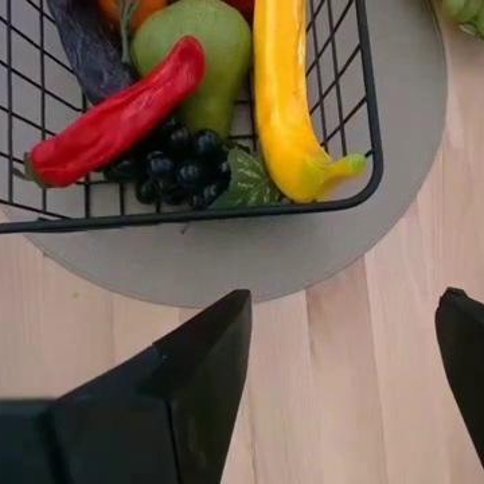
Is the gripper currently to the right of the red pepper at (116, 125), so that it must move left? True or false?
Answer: True
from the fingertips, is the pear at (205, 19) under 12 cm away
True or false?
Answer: False
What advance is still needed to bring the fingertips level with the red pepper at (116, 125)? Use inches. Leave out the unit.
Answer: 6.6
